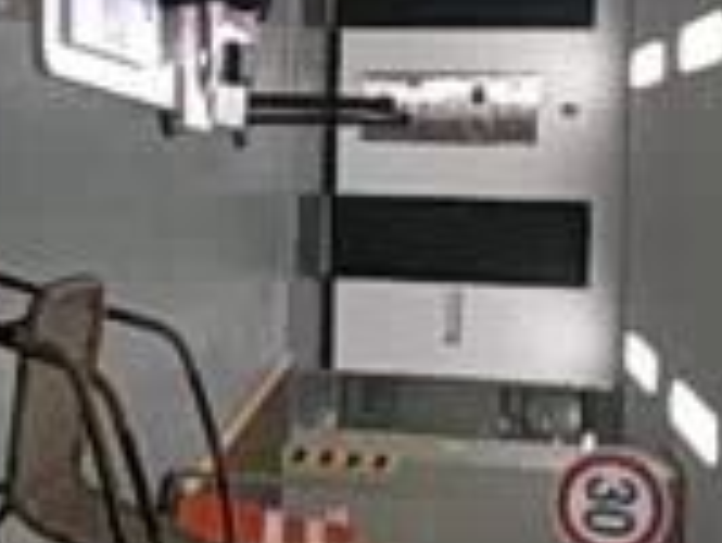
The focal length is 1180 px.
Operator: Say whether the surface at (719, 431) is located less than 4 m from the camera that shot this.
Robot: no
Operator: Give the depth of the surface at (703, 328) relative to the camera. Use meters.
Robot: around 7.449 m
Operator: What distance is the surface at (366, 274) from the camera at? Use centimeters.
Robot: around 996.7 cm
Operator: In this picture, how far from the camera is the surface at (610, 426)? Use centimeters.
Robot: around 1017.0 cm
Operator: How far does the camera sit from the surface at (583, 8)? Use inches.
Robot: around 360.3 in
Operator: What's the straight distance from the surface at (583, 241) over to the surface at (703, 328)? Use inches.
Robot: around 95.4 in
